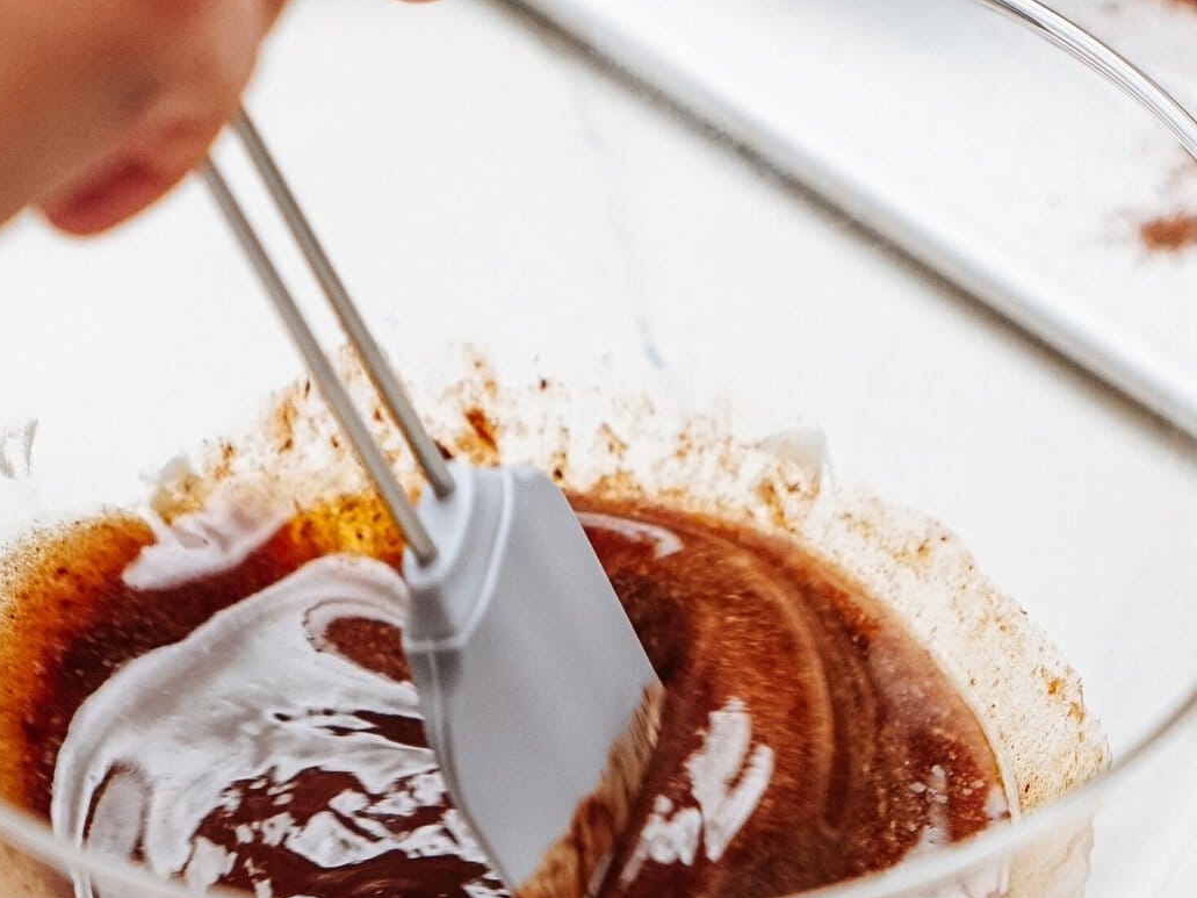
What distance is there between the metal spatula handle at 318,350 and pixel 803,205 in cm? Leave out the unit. 18.1
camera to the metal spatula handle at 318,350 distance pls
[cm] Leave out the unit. 50.3
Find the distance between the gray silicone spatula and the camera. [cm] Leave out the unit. 50.6
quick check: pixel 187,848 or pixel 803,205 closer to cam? pixel 187,848
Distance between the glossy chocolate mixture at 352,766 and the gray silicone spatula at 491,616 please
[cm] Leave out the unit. 6.0
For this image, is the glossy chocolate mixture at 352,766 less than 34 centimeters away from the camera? No
